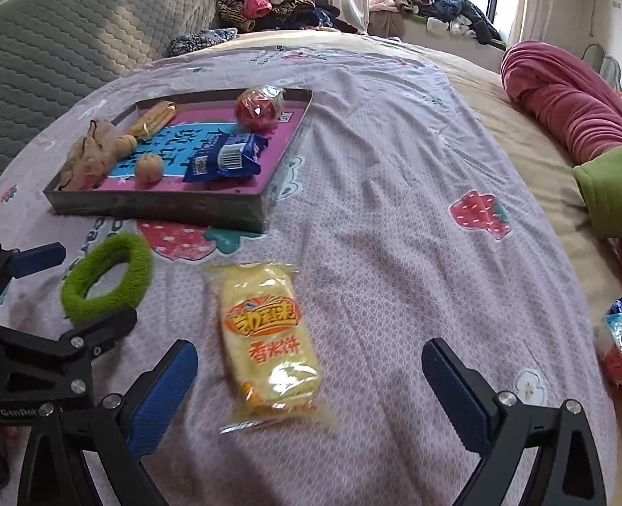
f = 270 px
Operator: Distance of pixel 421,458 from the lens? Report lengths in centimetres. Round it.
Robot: Close to 9 centimetres.
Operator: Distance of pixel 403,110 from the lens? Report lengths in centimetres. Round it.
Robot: Close to 34 centimetres.
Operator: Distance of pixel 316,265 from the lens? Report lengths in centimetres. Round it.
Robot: Close to 17 centimetres.
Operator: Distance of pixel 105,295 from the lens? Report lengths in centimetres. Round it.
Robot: Close to 14 centimetres.
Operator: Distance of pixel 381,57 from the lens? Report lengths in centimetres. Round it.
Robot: Close to 60 centimetres.
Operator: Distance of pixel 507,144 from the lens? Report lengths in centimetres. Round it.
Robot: Close to 33 centimetres.
